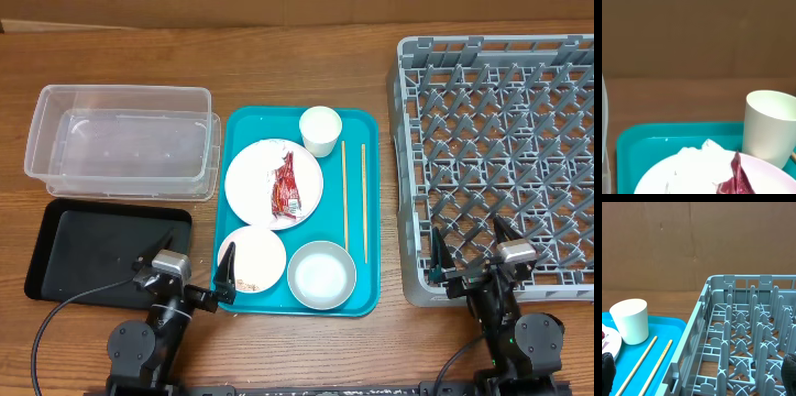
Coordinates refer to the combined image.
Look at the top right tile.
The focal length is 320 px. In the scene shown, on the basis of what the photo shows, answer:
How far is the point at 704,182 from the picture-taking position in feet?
1.10

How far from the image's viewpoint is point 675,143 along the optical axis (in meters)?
0.43

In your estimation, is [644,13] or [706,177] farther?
[644,13]

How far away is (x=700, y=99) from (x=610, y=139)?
0.20 meters

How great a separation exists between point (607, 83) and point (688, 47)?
0.17 meters

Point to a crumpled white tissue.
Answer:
(690,183)

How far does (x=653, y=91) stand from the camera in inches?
22.69

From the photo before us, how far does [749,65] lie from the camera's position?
0.69m

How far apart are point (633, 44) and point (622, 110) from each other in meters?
0.15

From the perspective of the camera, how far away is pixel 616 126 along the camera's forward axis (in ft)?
1.51

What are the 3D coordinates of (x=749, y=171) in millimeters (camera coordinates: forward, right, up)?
(385, 61, -92)

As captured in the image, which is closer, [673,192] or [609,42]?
[673,192]

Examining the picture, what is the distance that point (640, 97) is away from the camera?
0.55 meters

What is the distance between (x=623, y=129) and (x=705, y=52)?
26.5cm

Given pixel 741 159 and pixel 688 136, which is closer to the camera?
pixel 741 159

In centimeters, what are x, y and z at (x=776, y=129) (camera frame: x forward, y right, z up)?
(36.1, 8.8, -3.7)

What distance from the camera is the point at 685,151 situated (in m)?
0.38

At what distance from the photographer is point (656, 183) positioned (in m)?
0.33
